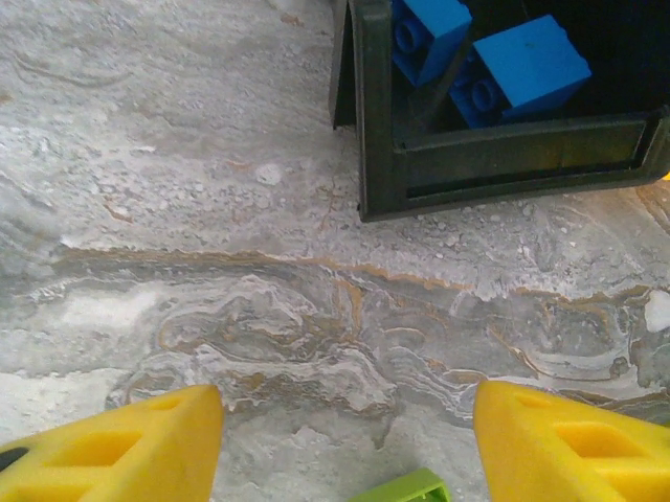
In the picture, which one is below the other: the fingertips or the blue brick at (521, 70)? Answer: The fingertips.
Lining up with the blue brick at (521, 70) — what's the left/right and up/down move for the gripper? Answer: 6.8 cm to the right and 6.7 cm up.
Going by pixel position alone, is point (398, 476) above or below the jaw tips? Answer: Below.
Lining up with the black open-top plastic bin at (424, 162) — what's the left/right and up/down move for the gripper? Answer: 2.6 cm to the right and 4.0 cm up.
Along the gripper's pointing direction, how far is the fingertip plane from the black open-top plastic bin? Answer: 6.7 cm.
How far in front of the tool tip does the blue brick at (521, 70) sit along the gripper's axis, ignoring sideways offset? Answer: 10.6 cm.
